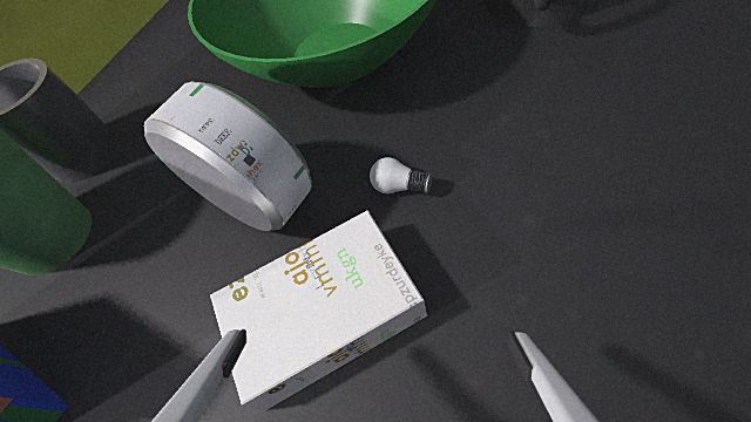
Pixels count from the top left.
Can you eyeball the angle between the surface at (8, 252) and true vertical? 7 degrees
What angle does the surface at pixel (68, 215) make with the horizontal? 82 degrees
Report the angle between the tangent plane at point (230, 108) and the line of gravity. 65 degrees
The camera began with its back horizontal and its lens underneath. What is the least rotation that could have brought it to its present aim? 33 degrees
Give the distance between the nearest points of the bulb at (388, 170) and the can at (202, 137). 1.4 inches
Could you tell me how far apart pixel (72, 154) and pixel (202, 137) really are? 6.6 inches
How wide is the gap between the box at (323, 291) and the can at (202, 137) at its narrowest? 0.7 inches
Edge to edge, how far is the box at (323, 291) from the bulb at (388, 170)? 0.9 inches
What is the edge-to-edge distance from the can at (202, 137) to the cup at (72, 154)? 3.7 inches
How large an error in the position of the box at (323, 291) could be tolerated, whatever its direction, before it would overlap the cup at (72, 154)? 6.6 inches
